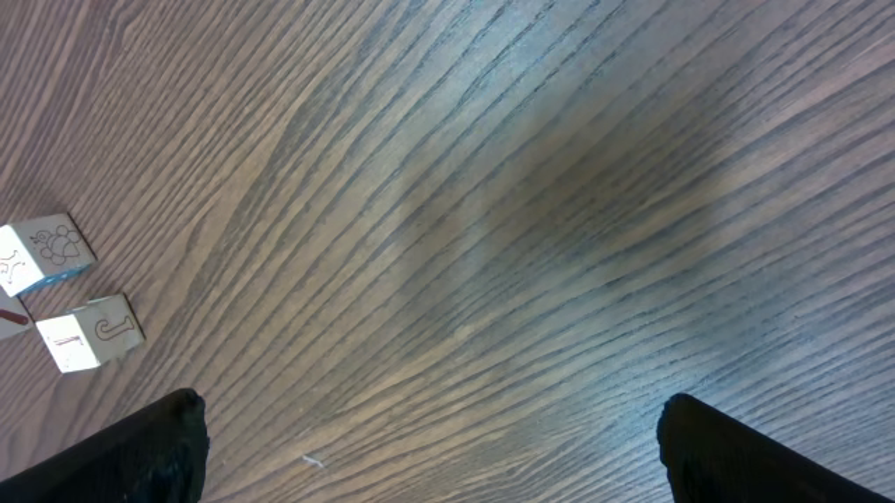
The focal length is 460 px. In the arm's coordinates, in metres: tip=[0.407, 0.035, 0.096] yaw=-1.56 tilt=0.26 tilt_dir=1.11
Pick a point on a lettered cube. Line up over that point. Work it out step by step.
Lettered cube: at (88, 336)
Going straight down, the gripper lands at: (501, 259)
Gap right in the image ~ -0.209 m
Gap up in the image ~ -0.053 m
Image right, in the arm's axes = (cos(yaw), sin(yaw)) = (cos(-1.56), sin(-1.56)) = (0.011, -1.000)
Image up, in the arm's axes = (-sin(yaw), cos(yaw)) = (1.000, 0.011)
Move = gap right * image right + gap up * image up = -0.209 * (0.011, -1.000) + (-0.053) * (1.000, 0.011) = (-0.055, 0.208) m
Goal = tip + move = (0.407, 0.035) + (-0.055, 0.208) = (0.352, 0.243) m
Distance to move = sqrt((-0.055)**2 + 0.208**2) = 0.215 m
Lined up already (within 0.02 m)? 0.215 >= 0.02, so no
